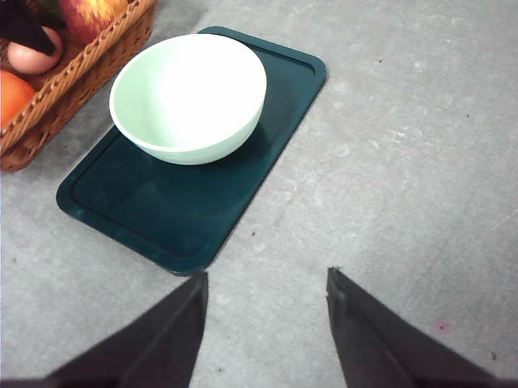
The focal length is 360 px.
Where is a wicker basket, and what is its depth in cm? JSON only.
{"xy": [77, 73], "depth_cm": 33.4}
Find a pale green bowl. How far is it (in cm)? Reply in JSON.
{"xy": [188, 92], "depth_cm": 36.4}
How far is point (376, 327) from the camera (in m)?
0.085
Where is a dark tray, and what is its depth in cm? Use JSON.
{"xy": [203, 210], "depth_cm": 32.0}
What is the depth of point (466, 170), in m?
0.327
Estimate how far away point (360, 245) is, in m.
0.300
